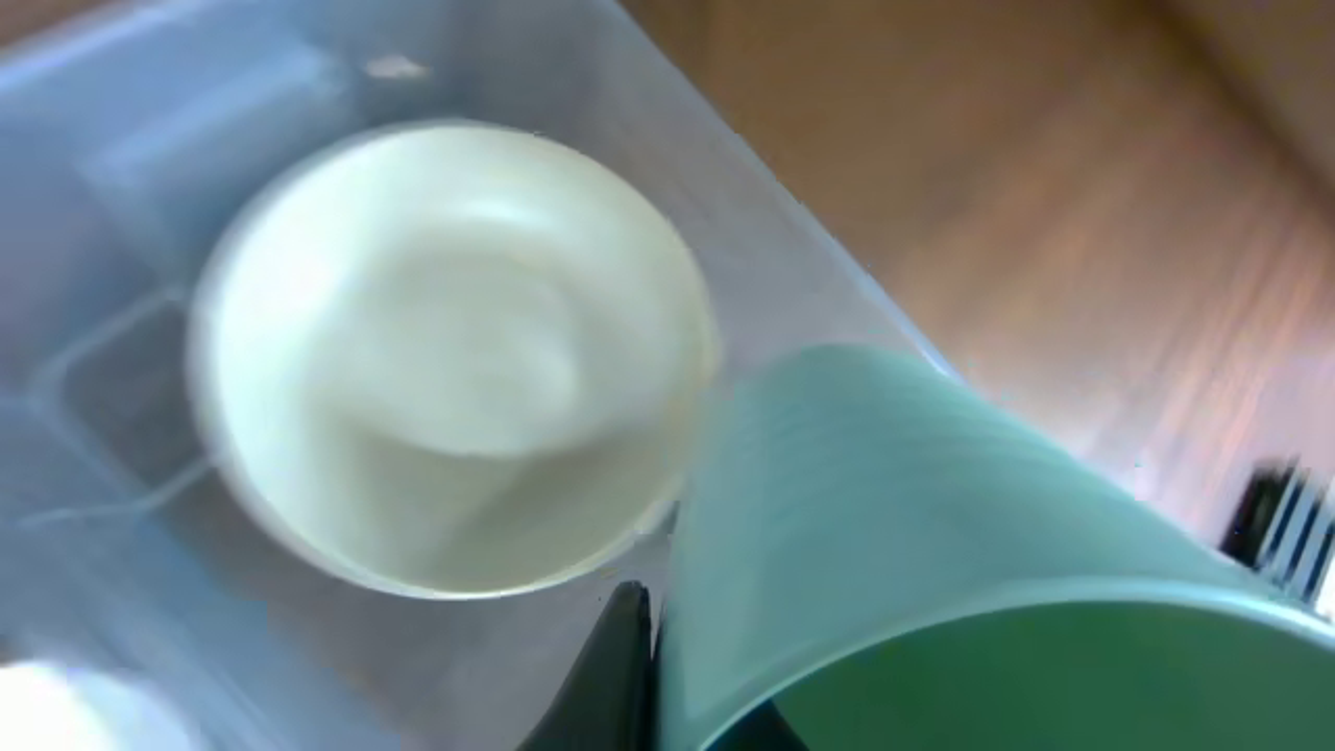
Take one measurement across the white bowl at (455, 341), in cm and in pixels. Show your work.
Actual span ~ 20.0 cm
Edge pixels: (381, 590), (516, 132)
Apparent span = sqrt((516 - 381)**2 + (590 - 132)**2) = 477 px
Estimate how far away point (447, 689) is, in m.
0.308
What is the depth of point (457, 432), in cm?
30.6
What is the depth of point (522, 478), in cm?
30.5
